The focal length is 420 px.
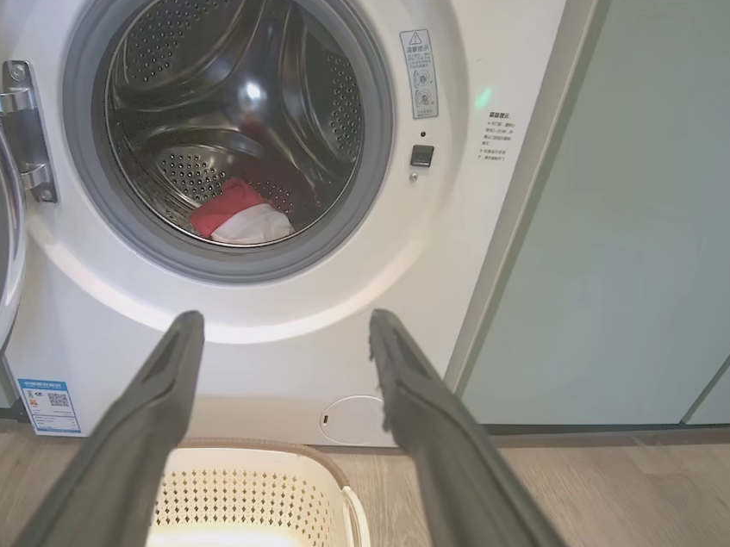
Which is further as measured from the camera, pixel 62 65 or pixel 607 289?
pixel 607 289

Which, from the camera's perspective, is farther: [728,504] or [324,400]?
[728,504]

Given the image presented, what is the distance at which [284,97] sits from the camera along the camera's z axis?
2.198 ft

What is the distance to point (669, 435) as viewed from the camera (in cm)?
85.9

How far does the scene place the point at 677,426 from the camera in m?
0.781

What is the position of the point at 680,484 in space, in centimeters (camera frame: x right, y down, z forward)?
(52.2, 35.2, 75.8)

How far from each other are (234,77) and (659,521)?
37.39 inches

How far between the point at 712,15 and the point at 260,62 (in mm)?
538

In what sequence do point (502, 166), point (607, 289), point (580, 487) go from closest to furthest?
1. point (502, 166)
2. point (607, 289)
3. point (580, 487)

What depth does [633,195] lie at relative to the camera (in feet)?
1.671

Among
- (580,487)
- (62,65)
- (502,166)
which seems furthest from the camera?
(580,487)

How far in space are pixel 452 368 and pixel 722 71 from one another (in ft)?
1.427

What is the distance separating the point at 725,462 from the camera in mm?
823

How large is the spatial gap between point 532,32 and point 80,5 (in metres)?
0.396

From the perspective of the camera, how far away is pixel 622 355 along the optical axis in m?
0.649

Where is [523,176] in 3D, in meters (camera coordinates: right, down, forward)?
(0.164, -0.102, 0.471)

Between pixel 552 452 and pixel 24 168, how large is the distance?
2.863 feet

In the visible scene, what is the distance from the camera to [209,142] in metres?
0.700

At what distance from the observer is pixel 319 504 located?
50.2 centimetres

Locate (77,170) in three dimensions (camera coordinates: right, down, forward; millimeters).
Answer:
(-294, -106, 394)

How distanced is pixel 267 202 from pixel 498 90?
14.47 inches

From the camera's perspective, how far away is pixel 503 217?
49.3 cm

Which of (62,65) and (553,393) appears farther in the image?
(553,393)
